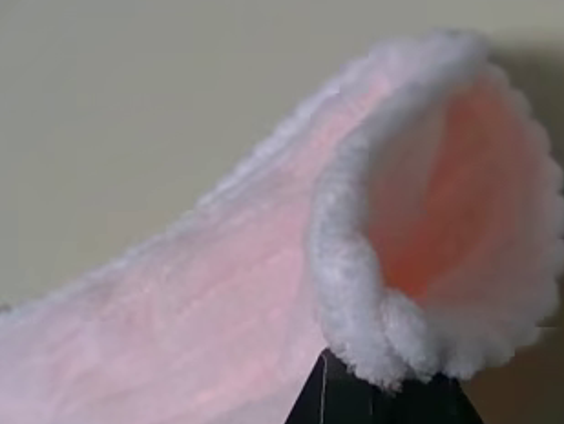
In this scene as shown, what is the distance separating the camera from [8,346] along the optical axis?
0.882 feet

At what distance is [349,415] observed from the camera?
9.5 centimetres

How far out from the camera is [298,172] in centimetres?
18.4

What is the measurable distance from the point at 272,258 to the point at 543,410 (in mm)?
79

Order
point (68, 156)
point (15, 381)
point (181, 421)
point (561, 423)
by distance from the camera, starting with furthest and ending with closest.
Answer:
point (68, 156)
point (15, 381)
point (181, 421)
point (561, 423)

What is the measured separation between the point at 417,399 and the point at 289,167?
98 mm

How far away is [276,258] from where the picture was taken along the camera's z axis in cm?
18.2

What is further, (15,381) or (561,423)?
(15,381)

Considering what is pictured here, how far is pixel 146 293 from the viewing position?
220mm

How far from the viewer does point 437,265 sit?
132 mm

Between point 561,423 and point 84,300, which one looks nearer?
point 561,423

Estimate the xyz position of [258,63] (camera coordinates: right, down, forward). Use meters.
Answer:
(-0.008, -0.049, 0.249)

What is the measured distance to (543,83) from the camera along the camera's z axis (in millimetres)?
154

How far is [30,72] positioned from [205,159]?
25.9 centimetres

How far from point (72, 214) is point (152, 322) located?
13.0 centimetres

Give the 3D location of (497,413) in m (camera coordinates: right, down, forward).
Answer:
(0.041, 0.038, 0.130)

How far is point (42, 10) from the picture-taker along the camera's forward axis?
49.2 centimetres

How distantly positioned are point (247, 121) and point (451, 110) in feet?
0.360

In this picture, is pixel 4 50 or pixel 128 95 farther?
pixel 4 50

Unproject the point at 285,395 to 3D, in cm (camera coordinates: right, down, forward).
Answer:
(0.1, 4.3, 16.3)

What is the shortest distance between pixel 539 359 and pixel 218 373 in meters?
0.086

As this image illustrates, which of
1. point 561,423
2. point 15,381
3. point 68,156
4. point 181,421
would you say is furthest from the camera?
point 68,156

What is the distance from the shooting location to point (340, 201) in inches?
4.77
